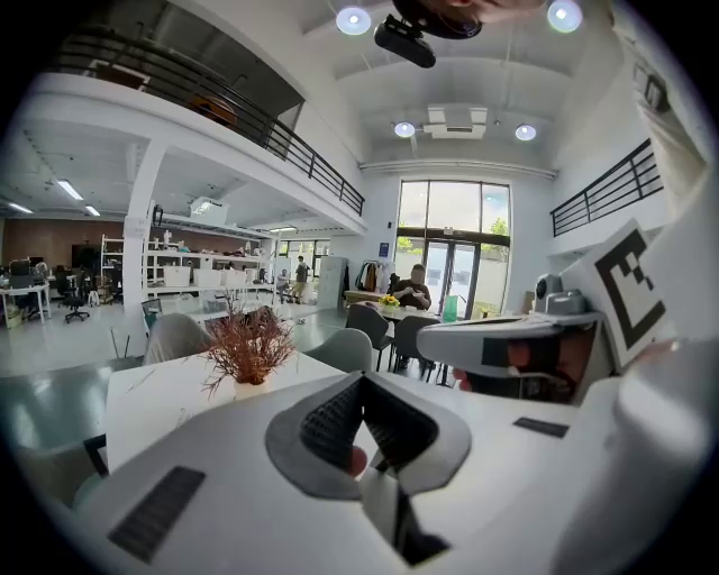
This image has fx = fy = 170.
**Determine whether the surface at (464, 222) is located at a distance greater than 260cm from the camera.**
yep

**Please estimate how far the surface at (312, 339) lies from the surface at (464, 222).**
488cm

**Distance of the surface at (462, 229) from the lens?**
426cm

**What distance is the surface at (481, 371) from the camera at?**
10cm

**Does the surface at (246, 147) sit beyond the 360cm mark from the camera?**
nope

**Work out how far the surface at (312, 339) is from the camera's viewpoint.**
264cm

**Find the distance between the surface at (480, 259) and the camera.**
415cm

